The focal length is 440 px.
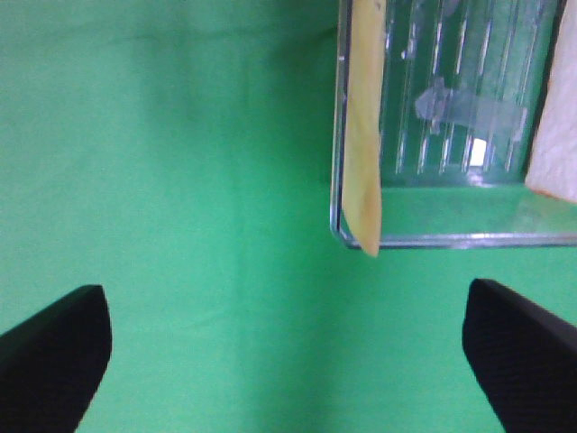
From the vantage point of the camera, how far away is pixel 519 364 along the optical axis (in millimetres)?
97

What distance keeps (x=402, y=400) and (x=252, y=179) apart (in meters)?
0.172

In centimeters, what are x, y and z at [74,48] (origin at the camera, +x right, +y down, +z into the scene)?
(-9.4, -6.5, 19.8)

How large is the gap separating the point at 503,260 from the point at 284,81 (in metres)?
0.154

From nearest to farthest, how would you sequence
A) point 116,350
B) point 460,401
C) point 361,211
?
point 361,211, point 116,350, point 460,401

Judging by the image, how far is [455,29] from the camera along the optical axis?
201 millimetres

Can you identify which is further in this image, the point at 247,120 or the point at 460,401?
the point at 460,401

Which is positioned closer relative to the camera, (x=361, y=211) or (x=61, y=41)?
(x=361, y=211)

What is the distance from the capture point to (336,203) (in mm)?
180

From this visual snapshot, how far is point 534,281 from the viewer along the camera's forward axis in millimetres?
251

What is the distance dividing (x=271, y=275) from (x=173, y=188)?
0.234 ft

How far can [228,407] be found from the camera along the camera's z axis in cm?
27.6

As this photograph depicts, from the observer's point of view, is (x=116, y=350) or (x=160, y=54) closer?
(x=160, y=54)

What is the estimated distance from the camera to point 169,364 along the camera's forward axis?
0.864ft

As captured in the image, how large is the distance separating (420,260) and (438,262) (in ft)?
0.034

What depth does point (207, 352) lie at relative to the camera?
0.261m

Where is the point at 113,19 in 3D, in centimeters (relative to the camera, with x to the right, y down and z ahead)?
(-7.5, -7.7, 19.5)

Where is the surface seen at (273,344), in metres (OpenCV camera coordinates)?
(-0.008, 0.086, 0.261)

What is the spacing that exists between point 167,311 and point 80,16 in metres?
0.154

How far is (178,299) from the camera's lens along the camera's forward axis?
0.248 m

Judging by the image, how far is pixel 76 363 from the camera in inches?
4.04

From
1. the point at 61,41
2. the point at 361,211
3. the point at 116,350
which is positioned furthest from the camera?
the point at 116,350
